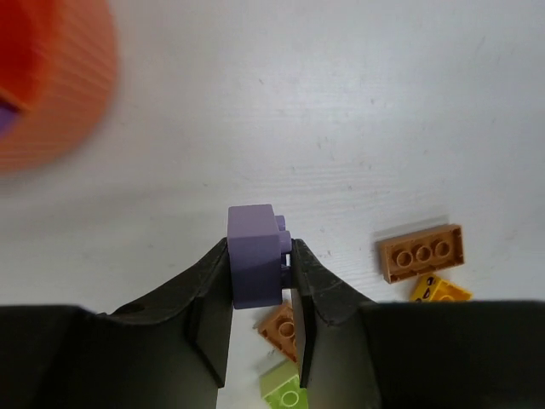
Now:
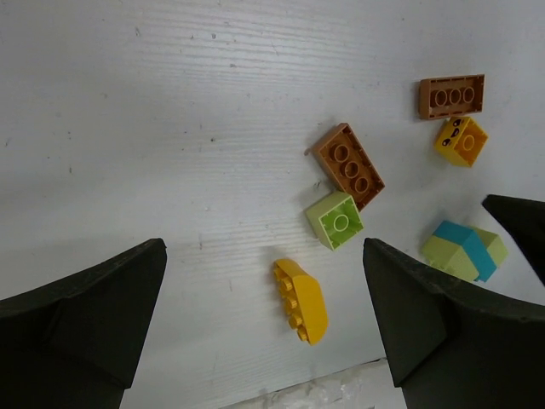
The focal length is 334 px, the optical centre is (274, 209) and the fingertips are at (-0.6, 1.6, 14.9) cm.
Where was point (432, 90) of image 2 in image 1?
[391, 252]
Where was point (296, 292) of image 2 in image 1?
out of view
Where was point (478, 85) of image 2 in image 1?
[454, 238]
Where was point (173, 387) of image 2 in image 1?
out of view
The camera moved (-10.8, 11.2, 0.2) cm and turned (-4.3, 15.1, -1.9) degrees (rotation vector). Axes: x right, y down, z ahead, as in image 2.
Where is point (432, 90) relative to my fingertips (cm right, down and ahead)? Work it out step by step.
Same point in image 1: (391, 252)
Lens distortion: small
Without the rotation = (391, 252) rotated by (4.3, -15.1, 1.9) degrees = (297, 227)
Disparity in y = 227 - 90 = 137 px
Pixels from centre = 227 - 209 = 18 px
Depth = (focal length · move down - pixels from centre · move ahead) / disparity = (334 · 11.2 - 18 · 0.2) / 137 = (3740.8 - 3.6) / 137 = 3737.2 / 137 = 27.3 cm
Right of the camera = (x - centre x) · depth / focal length = (432 - 274) · 27.3 / 334 = 12.9 cm
Down from the camera = (y - centre y) · depth / focal length = (90 - 209) · 27.3 / 334 = -9.7 cm
Offset = (right, down, depth) - fingertips = (12.9, -9.7, 27.3) - (-0.6, 1.6, 14.9) = (13.5, -11.3, 12.4) cm
Between the fingers? no
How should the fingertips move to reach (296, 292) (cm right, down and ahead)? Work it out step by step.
Same point in image 1: out of view, so can't triangulate
Estimated depth ≈ 23.6 cm
Right of the camera = (x - centre x) · depth / focal length = (296 - 274) · 23.6 / 334 = 1.6 cm
Down from the camera = (y - centre y) · depth / focal length = (292 - 209) · 23.6 / 334 = 5.9 cm
Offset = (right, down, depth) - fingertips = (1.6, 5.9, 23.6) - (-0.6, 1.6, 14.9) = (2.2, 4.3, 8.7) cm
Between the fingers? no
